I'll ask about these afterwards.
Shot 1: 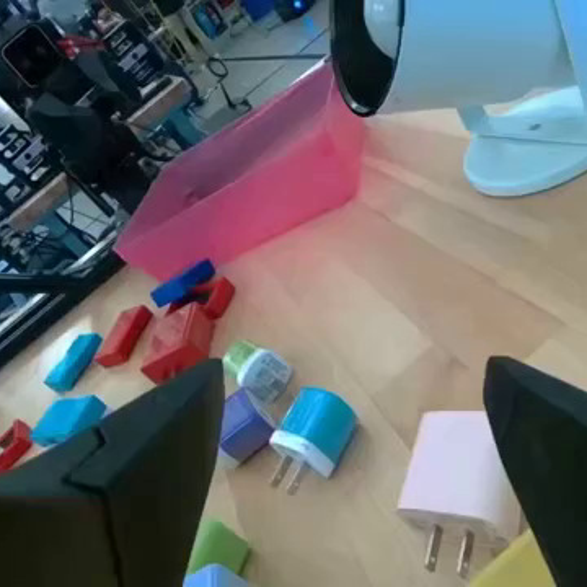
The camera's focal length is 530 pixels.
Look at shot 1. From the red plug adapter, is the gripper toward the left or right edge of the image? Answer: Right
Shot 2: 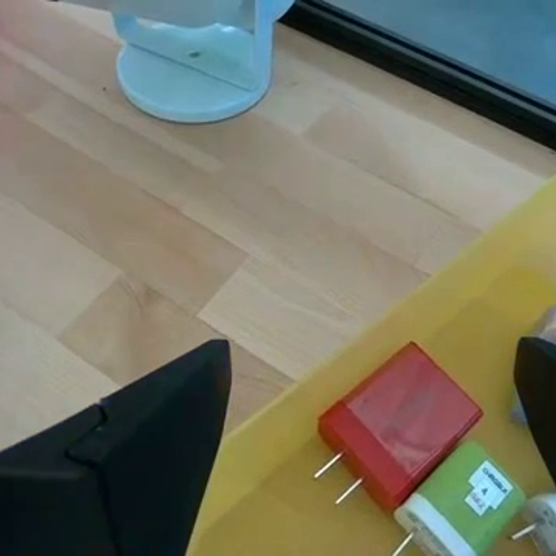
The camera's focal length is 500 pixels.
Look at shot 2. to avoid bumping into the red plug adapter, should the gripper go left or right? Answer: Left
